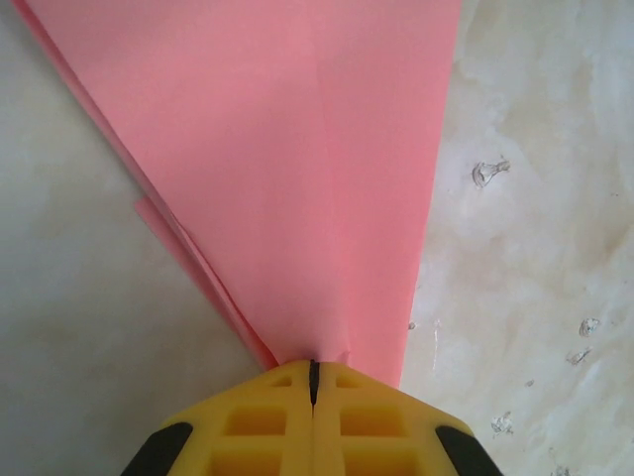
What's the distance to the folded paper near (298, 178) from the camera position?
8.6 centimetres
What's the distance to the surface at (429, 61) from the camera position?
9.5 centimetres
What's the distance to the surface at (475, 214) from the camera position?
10.6 centimetres
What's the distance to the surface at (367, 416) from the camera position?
7.1 centimetres
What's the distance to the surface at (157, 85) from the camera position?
7.3 centimetres
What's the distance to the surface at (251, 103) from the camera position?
8.0 centimetres
